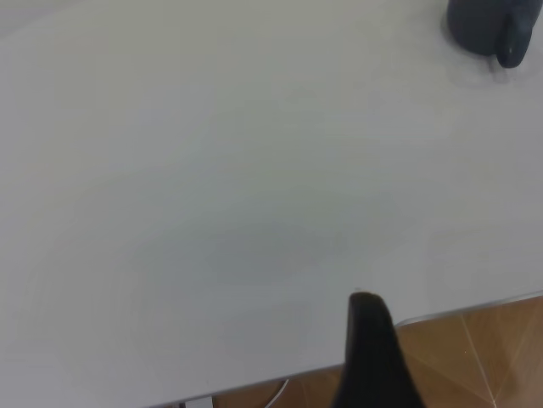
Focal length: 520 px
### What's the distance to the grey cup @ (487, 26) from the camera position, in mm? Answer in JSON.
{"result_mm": 495}

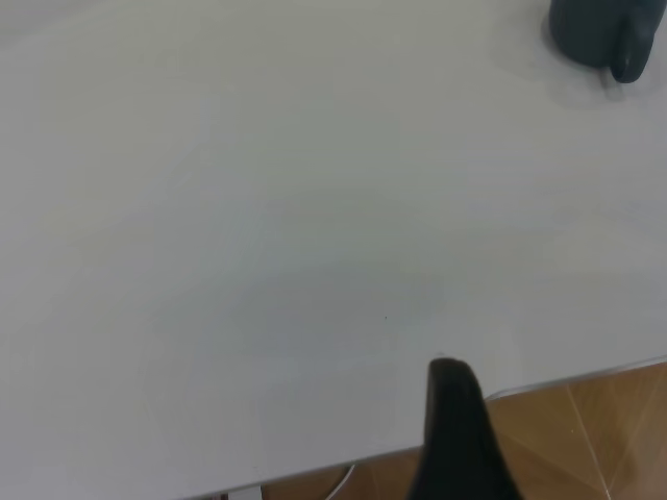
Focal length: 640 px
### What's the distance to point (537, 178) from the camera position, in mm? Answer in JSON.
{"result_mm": 497}

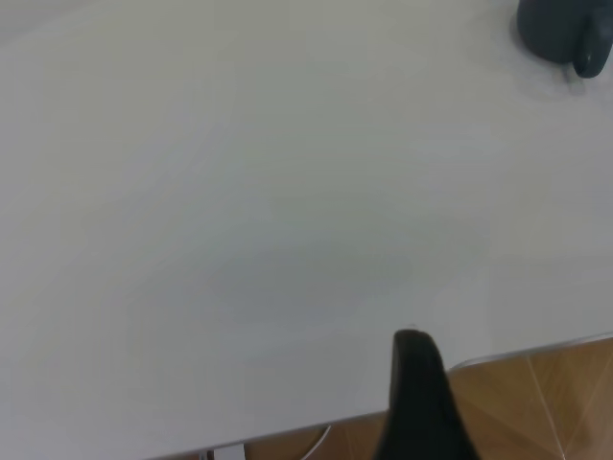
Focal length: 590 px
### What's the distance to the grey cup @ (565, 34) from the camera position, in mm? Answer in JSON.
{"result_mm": 493}

